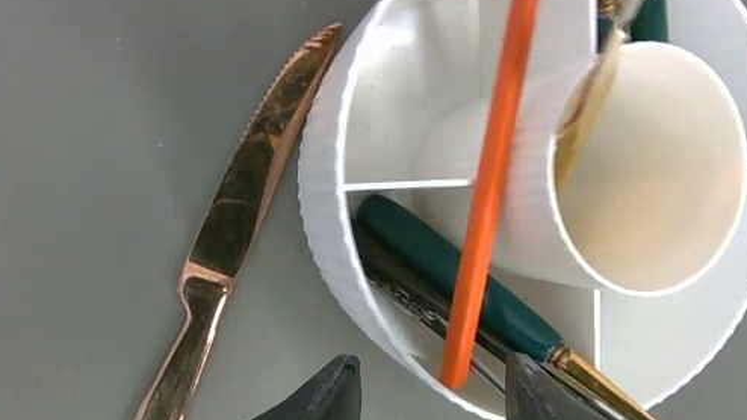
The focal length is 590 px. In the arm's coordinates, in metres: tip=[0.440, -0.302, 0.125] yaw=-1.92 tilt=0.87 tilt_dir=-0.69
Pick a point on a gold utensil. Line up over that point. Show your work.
Gold utensil: at (256, 169)
Spot straight below the gripper: (341, 324)
Error right in the image ≈ -0.033 m
Error up in the image ≈ 0.061 m
Image right, in the arm's axes = (cos(yaw), sin(yaw)) = (cos(-1.92), sin(-1.92)) = (-0.342, -0.940)
Image up, in the arm's axes = (-sin(yaw), cos(yaw)) = (0.940, -0.342)
Move = error right · image right + error up · image up = -0.033 · (-0.342, -0.940) + 0.061 · (0.940, -0.342) = (0.069, 0.010) m
New position = tip + move = (0.440, -0.302) + (0.069, 0.010) = (0.509, -0.292) m
Length of the move = √(0.069² + 0.010²) = 0.070 m
Lined up to begin with (within 0.02 m)? 0.070 ≥ 0.02, so no
